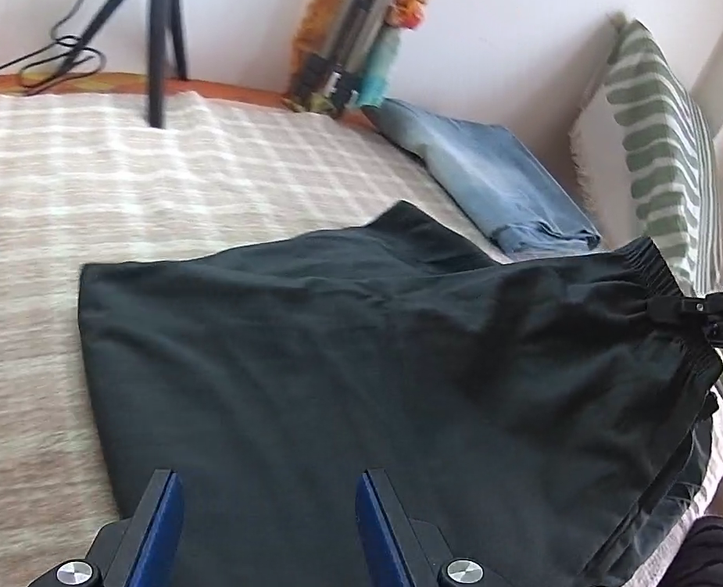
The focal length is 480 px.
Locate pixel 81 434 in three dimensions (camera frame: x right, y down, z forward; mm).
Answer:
(-110, 54, 161)

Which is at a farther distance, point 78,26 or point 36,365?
point 78,26

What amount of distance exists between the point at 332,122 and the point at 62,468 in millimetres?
493

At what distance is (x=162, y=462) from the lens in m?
0.16

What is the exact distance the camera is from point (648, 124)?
2.400 ft

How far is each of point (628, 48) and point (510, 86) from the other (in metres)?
0.28

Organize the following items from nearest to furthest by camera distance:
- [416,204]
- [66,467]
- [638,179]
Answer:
[66,467]
[416,204]
[638,179]

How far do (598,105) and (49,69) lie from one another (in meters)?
0.87

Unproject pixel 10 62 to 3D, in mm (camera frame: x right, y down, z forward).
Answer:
(-314, -237, 329)

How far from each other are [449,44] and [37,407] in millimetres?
701

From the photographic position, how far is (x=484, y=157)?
61.1cm

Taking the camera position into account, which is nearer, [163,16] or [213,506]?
[213,506]

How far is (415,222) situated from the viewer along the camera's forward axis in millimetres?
375

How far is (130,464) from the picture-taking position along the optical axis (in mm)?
157

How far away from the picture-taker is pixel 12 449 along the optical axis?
0.461 feet

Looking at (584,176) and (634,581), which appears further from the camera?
(584,176)

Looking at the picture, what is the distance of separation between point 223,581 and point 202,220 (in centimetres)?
22.9

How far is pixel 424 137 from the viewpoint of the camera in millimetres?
550

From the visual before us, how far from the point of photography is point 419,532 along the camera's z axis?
8.7cm

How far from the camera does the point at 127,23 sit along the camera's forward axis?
0.40 metres

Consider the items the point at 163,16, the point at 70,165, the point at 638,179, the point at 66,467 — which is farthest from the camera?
the point at 638,179

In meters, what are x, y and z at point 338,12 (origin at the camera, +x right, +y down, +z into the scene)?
(-0.011, -0.321, 0.483)

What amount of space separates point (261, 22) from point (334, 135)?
164 mm
